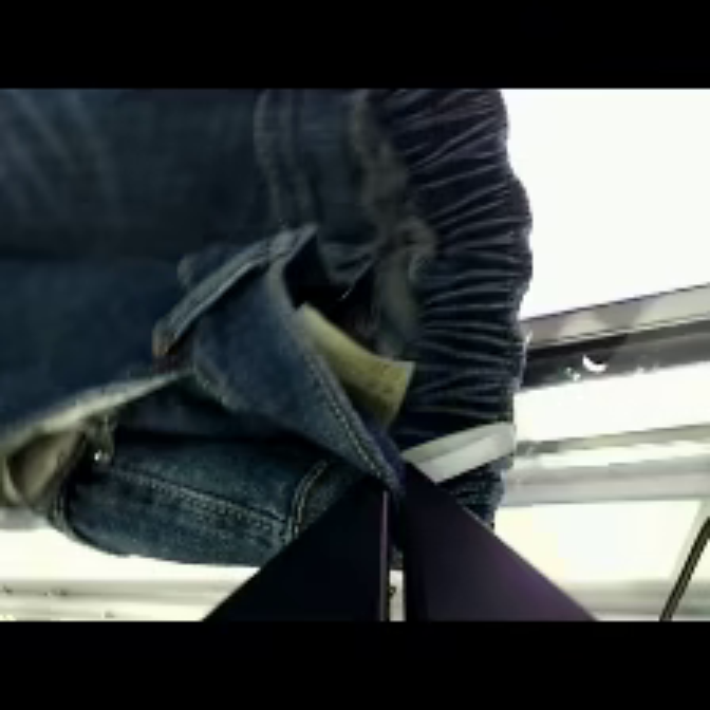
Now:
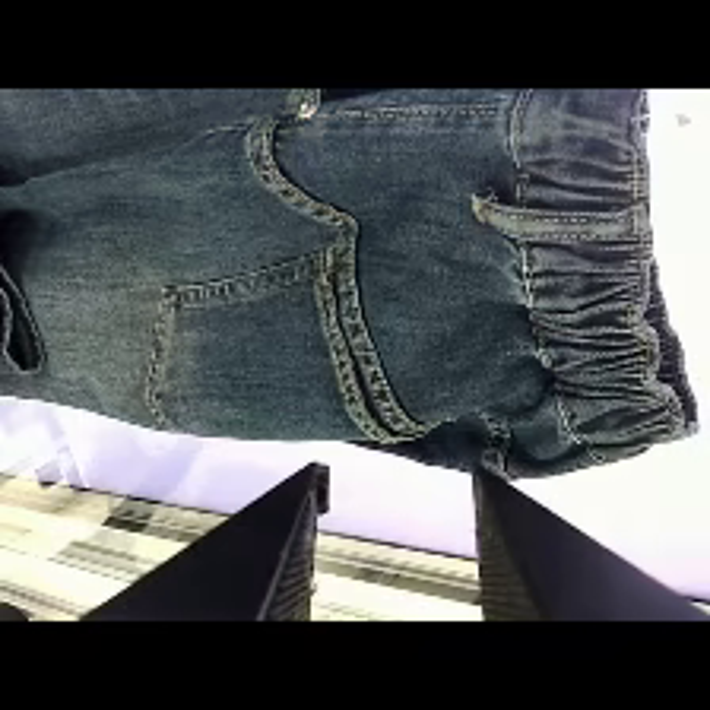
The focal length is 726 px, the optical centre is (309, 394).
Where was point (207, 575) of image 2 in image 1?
on the gripper
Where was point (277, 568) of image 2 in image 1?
on the gripper
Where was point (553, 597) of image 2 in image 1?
on the gripper
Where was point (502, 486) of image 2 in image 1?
on the gripper
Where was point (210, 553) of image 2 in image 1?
on the gripper
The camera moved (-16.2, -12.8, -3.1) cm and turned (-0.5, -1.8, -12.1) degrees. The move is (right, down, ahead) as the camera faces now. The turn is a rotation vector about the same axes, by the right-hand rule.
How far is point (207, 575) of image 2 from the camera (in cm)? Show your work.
In image 1: it moves with the camera, so can't triangulate
Estimated depth ~ 11.0 cm
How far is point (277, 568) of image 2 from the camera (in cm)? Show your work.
In image 1: it moves with the camera, so can't triangulate
Estimated depth ~ 12.1 cm
